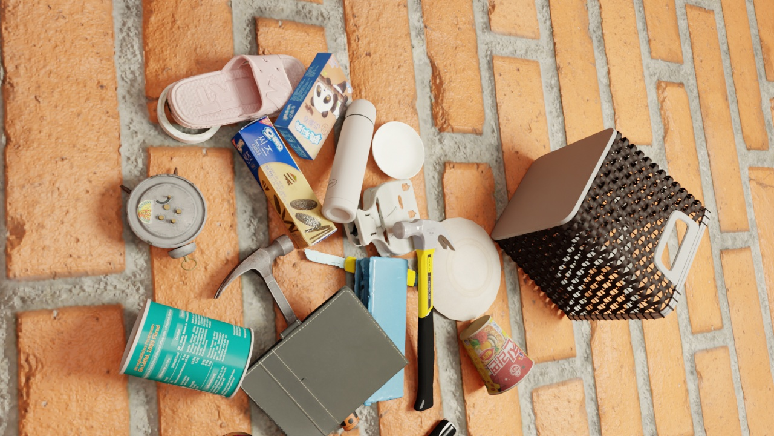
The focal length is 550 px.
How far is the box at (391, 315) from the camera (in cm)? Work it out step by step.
Opposite edges: (380, 256), (380, 401)
True size across the line of sight ~ 23.7 cm
Apparent size = 401 - 256 = 145 px
Depth = focal length * true size / apparent size = 550 * 23.7 / 145 = 89.9 cm
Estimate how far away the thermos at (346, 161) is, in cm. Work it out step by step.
Opposite edges: (365, 99), (336, 222)
True size across the line of sight ~ 20.4 cm
Apparent size = sqrt((365 - 336)**2 + (222 - 99)**2) = 126 px
Depth = focal length * true size / apparent size = 550 * 20.4 / 126 = 89.0 cm
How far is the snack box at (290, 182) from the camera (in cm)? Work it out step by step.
Opposite edges: (246, 124), (320, 241)
True size across the line of sight ~ 21.4 cm
Apparent size = sqrt((320 - 246)**2 + (241 - 124)**2) = 138 px
Depth = focal length * true size / apparent size = 550 * 21.4 / 138 = 85.3 cm
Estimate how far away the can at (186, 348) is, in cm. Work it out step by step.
Opposite edges: (130, 334), (247, 369)
True size across the line of sight ~ 16.3 cm
Apparent size = sqrt((247 - 130)**2 + (369 - 334)**2) = 122 px
Depth = focal length * true size / apparent size = 550 * 16.3 / 122 = 73.5 cm
